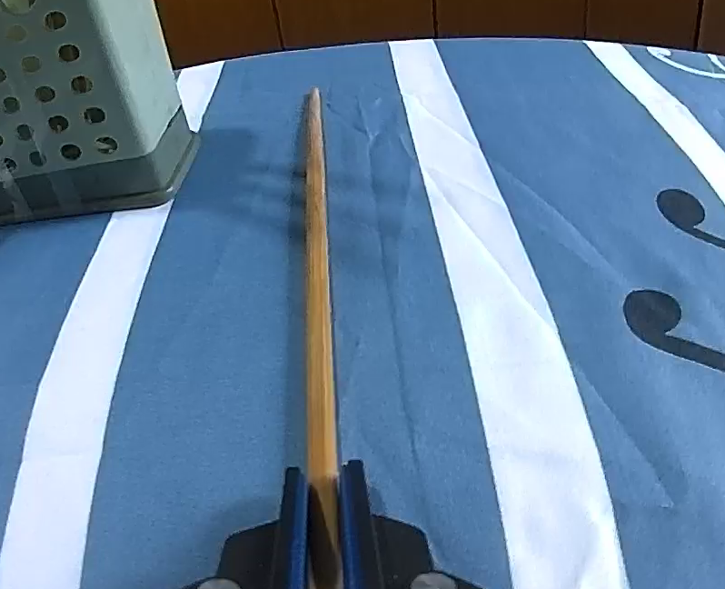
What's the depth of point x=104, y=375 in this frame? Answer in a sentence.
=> Point x=104, y=375 sits 16.0 cm from the camera.
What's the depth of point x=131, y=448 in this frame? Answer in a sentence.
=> Point x=131, y=448 sits 14.0 cm from the camera.
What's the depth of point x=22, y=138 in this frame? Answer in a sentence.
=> Point x=22, y=138 sits 19.3 cm from the camera.
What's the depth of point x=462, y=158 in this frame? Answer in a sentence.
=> Point x=462, y=158 sits 22.8 cm from the camera.
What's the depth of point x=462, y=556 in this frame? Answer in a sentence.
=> Point x=462, y=556 sits 11.4 cm from the camera.
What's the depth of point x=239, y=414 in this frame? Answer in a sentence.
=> Point x=239, y=414 sits 14.7 cm from the camera.
